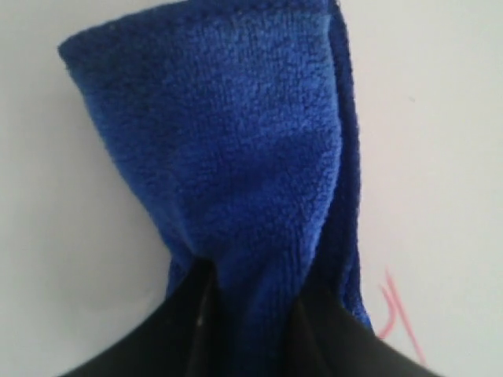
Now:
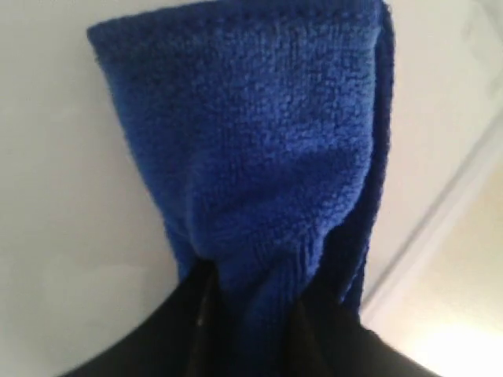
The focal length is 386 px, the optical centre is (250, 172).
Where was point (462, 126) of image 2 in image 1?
out of view
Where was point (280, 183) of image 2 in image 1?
moved
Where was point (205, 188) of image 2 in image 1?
moved
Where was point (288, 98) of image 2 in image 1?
moved
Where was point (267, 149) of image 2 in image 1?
moved
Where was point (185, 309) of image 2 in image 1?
on the gripper
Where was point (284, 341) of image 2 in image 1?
on the gripper
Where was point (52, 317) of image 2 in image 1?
out of view
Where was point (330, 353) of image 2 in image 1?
on the gripper
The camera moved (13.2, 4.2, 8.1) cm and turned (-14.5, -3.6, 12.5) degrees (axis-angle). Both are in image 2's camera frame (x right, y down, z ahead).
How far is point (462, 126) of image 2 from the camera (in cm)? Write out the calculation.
Same point in image 1: out of view, so can't triangulate
Depth by eye ≈ 15.4 cm
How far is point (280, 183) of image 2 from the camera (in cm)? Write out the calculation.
Same point in image 1: it moved, so can't triangulate
Depth by eye ≈ 9.3 cm
